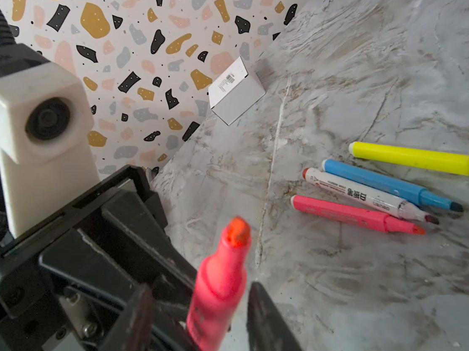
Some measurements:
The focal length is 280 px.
> How far do the fingertips need to slide left or right to match up with the red-orange cap at pixel (237,232), in cm?
Right by 0.9 cm
> How far do the fingertips need to slide left or right to match up with the yellow pen?
A. right by 19.1 cm
B. left by 19.1 cm
A
> Robot, how far forward along the approach axis is the yellow pen from your fingertips?
A. 7.0 cm
B. 13.4 cm
C. 3.7 cm
B
> Up or down from the gripper's aim in the wrist cam: how far to the red-orange cap at pixel (237,232)?
A. down by 3.6 cm
B. up by 3.6 cm
B
> Depth to the red-orange cap at pixel (237,232), please.
A. 12.6 cm
B. 7.1 cm
B
